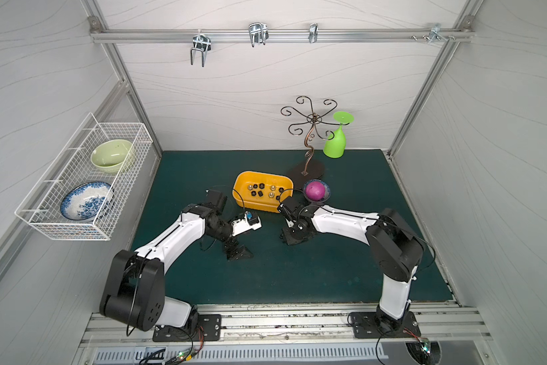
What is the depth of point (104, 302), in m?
0.44
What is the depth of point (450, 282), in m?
0.89
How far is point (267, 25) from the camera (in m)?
0.79
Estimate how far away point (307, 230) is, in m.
0.69
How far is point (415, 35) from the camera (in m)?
0.80
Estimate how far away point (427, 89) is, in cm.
97.3
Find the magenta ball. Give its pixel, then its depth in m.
(315, 190), 1.004 m
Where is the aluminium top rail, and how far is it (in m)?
(97, 34), 0.779 m
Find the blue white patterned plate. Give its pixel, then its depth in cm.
(88, 201), 65.5 cm
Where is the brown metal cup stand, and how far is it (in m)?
(314, 120), 0.903 m
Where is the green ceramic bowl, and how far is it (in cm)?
(108, 157), 72.7 cm
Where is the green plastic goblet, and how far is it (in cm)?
(333, 147), 95.7 cm
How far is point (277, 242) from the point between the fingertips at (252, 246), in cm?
14.9
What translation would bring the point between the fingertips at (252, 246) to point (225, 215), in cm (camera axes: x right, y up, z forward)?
-7.7, 11.4, -7.3
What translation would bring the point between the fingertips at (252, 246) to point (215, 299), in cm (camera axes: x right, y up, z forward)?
-12.2, -17.2, -1.2
